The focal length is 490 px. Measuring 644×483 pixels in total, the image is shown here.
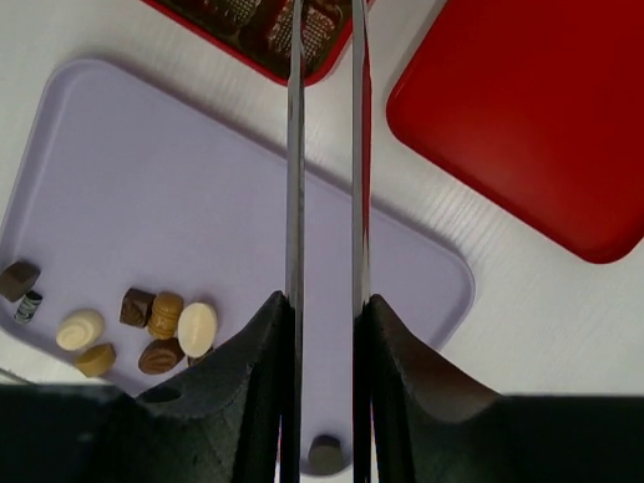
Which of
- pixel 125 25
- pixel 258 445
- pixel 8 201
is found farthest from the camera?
pixel 8 201

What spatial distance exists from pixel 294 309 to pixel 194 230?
8.52 inches

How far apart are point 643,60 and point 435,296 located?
19.2cm

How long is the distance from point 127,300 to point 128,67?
15.5 centimetres

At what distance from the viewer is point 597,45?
277 mm

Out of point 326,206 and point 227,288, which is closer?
point 326,206

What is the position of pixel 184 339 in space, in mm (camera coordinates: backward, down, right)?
(-345, 69, -96)

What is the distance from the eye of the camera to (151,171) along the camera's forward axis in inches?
12.81

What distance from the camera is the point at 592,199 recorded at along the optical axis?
0.307 metres

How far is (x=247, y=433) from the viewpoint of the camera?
0.072m

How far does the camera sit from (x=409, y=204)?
1.051 feet

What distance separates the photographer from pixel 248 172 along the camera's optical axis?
1.051 feet

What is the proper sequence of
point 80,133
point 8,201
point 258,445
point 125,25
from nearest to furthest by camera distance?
point 258,445 → point 125,25 → point 80,133 → point 8,201

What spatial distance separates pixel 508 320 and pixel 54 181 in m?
0.329

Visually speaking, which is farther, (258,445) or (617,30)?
(617,30)

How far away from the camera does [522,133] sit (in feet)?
0.974

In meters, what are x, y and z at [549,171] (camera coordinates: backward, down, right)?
(-0.303, -0.044, 0.144)

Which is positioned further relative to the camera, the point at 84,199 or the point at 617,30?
the point at 84,199

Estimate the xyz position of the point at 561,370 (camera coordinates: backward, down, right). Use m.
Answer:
(-0.353, 0.096, 0.177)

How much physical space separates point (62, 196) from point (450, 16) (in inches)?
10.86

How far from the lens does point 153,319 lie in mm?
348

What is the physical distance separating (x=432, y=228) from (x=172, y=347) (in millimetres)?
205

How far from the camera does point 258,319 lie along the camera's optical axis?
0.122 m
